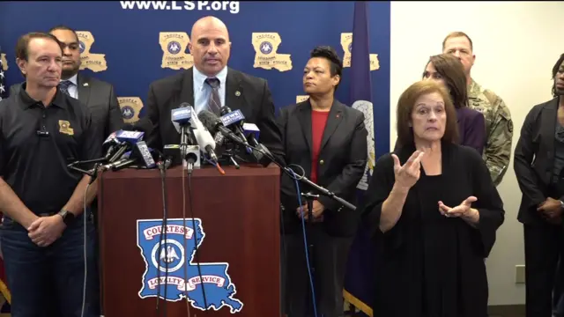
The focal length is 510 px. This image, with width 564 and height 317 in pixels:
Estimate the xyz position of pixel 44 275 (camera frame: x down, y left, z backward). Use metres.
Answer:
(0.53, 1.07, -2.28)

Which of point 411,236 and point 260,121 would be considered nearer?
point 411,236

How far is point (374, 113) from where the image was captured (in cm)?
351

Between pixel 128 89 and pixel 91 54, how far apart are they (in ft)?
1.05

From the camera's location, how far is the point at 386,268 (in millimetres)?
2029

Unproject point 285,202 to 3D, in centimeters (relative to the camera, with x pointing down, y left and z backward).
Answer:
(23, -2, -268)

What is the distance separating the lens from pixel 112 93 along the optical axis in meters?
2.98

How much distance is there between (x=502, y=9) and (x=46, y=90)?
2945mm

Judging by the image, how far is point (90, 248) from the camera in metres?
2.35

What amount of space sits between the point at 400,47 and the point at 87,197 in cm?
232

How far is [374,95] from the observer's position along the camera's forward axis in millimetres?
3500

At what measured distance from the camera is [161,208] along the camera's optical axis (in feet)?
4.96

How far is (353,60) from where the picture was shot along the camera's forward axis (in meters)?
3.26

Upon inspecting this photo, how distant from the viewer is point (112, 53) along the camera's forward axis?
3316mm

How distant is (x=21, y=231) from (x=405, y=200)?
5.46 feet

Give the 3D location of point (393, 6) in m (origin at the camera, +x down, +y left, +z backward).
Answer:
(-1.05, -0.77, -3.49)

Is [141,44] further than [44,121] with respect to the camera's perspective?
Yes

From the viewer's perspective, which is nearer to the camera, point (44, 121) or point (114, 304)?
point (114, 304)

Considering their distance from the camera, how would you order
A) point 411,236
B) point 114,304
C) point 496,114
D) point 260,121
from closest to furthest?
point 114,304 → point 411,236 → point 260,121 → point 496,114

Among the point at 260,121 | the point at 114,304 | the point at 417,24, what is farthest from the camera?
the point at 417,24

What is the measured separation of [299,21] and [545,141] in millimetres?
1701

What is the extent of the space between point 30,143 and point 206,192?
1131 mm

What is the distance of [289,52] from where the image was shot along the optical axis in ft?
11.2
